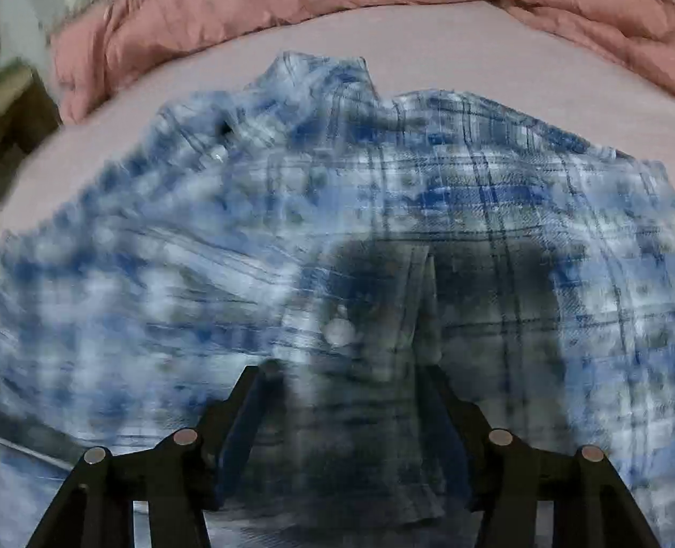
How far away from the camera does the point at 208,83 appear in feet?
1.116

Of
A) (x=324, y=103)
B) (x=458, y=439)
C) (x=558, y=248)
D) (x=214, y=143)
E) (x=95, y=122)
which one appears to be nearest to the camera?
(x=458, y=439)

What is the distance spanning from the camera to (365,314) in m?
0.129

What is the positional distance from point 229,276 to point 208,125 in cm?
14.1

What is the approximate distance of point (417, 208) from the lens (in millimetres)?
154

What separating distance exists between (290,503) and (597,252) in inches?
6.60

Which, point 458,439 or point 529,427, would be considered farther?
point 529,427

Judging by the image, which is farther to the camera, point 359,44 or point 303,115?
point 359,44

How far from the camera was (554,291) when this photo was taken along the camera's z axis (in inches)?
4.64

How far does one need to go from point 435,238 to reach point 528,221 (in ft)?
0.156

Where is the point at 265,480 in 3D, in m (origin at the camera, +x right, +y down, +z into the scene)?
(-0.027, 0.076, 0.102)

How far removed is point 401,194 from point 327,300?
0.223 ft

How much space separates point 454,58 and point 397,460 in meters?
0.334

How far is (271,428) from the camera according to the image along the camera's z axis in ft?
0.368

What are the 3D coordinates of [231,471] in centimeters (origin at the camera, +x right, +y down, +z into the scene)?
(-2.8, 5.2, 7.2)

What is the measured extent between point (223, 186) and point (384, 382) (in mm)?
140

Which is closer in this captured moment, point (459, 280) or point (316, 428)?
point (316, 428)

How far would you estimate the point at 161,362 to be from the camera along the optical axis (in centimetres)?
13.4

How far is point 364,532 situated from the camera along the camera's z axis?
0.285 ft

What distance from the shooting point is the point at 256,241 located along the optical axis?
0.158 meters

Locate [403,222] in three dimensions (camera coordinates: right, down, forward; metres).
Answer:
(0.031, -0.024, 0.152)

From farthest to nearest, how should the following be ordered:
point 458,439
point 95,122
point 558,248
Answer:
point 95,122 → point 558,248 → point 458,439

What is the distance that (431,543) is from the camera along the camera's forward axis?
0.266ft
